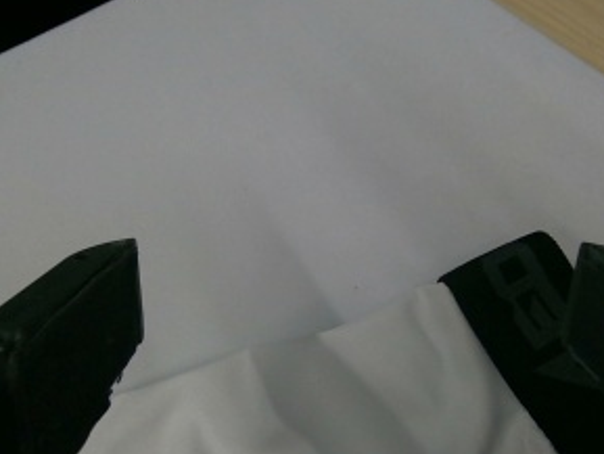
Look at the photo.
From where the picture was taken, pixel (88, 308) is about 3 in away.
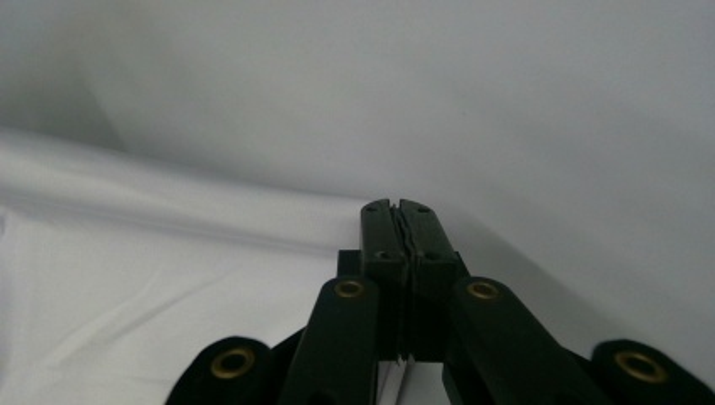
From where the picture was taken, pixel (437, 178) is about 5 in away.
